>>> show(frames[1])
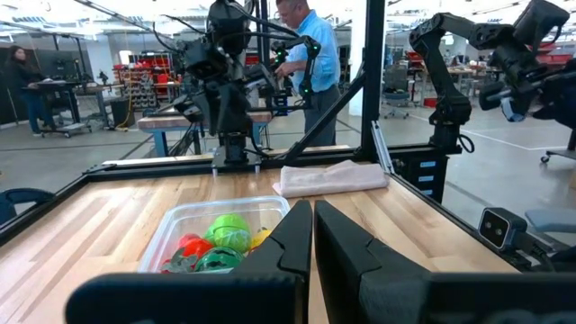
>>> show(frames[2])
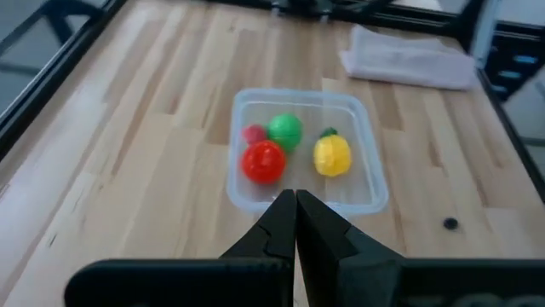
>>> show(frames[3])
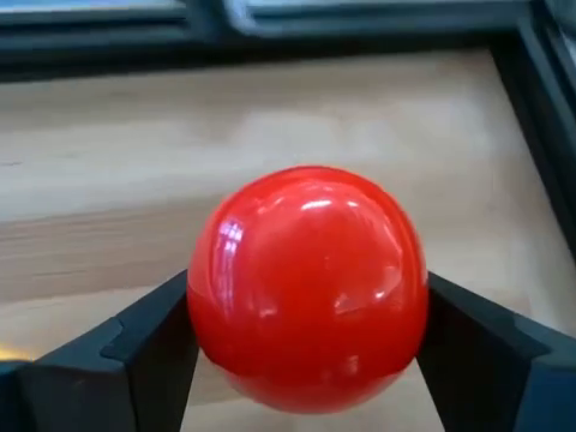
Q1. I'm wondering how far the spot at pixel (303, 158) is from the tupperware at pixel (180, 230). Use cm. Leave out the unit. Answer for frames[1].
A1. 44.1

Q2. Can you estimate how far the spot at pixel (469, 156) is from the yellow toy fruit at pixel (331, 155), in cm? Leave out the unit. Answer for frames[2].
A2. 24.8

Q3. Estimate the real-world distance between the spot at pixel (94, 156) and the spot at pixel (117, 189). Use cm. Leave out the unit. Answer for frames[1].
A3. 330.1

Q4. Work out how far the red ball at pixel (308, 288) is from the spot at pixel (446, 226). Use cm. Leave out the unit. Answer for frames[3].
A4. 12.3

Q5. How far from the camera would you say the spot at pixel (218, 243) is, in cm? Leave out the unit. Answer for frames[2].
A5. 31.6

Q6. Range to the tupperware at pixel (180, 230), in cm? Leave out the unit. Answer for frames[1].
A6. 40.7

